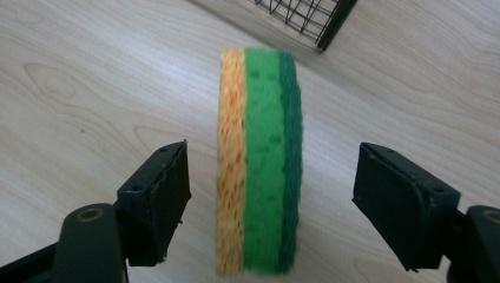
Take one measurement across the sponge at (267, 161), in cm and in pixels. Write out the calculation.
Physical size ≈ 2.6 cm
Edge pixels: (218, 161), (301, 162)
Size in the image = √((301 - 218)² + (162 - 161)²) = 83 px
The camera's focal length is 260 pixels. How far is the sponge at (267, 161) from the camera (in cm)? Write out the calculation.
Depth = focal length · physical size / size in the image = 260 · 2.6 / 83 = 8.1 cm
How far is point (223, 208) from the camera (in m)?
0.08
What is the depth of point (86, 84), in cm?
18.9
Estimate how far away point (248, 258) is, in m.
0.08
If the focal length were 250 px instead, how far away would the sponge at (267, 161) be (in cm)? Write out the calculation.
Depth = focal length · physical size / size in the image = 250 · 2.6 / 83 = 7.8 cm
